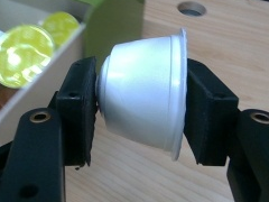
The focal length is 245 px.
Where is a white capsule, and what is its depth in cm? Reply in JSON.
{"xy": [144, 92], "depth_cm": 8.5}
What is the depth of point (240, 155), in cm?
6.9
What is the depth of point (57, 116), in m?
0.072
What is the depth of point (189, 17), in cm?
40.7
